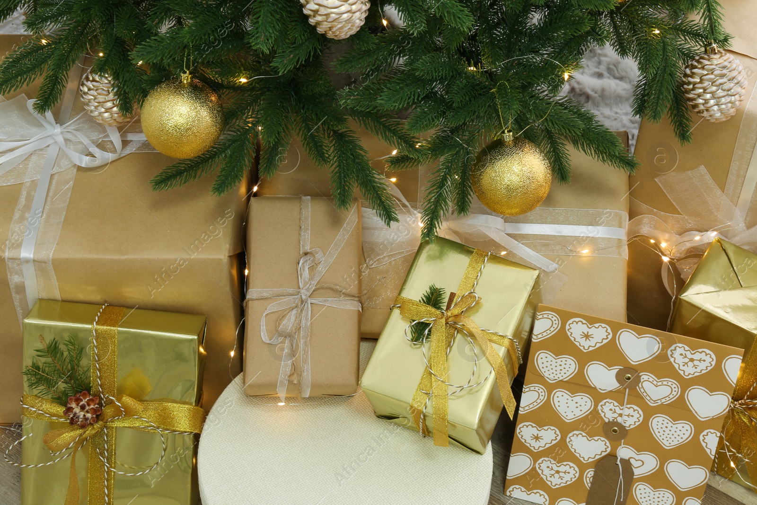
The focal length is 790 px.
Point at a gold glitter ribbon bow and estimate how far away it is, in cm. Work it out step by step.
Location: (444, 341)
Opposite edges: (443, 446), (476, 249)
Apparent size = √((476 - 443)² + (446 - 249)²) = 200 px
Real size ≈ 19.8 cm
Depth = focal length × real size / apparent size = 790 × 19.8 / 200 = 78.2 cm
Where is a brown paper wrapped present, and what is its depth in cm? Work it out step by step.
Location: (302, 296)
Opposite edges: (302, 395), (303, 197)
Apparent size = √((303 - 302)² + (395 - 197)²) = 198 px
Real size ≈ 21.1 cm
Depth = focal length × real size / apparent size = 790 × 21.1 / 198 = 84.2 cm
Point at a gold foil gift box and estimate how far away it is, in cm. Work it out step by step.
Location: (451, 353)
Opposite edges: (422, 431), (486, 253)
Apparent size = √((486 - 422)² + (431 - 253)²) = 189 px
Real size ≈ 19.0 cm
Depth = focal length × real size / apparent size = 790 × 19.0 / 189 = 79.4 cm
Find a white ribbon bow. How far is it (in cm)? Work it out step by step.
Location: (303, 300)
Opposite edges: (282, 401), (309, 198)
Apparent size = √((309 - 282)² + (401 - 198)²) = 205 px
Real size ≈ 21.7 cm
Depth = focal length × real size / apparent size = 790 × 21.7 / 205 = 83.6 cm
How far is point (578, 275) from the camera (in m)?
0.877
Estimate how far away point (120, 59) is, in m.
0.765
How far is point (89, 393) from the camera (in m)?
0.834
